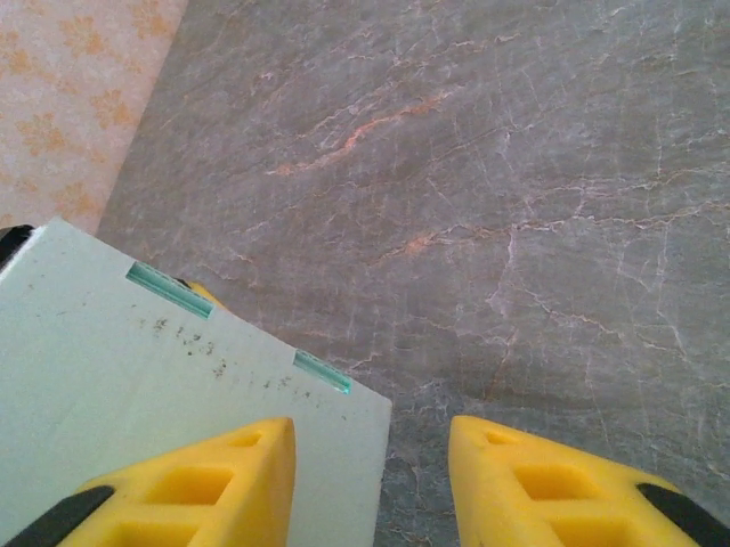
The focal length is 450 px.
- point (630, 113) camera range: 0.219 meters
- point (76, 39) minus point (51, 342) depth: 0.506 meters
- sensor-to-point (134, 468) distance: 0.070 meters
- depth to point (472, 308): 0.244 meters
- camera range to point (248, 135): 0.439 meters
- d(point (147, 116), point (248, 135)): 0.277 meters
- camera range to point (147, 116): 0.621 meters
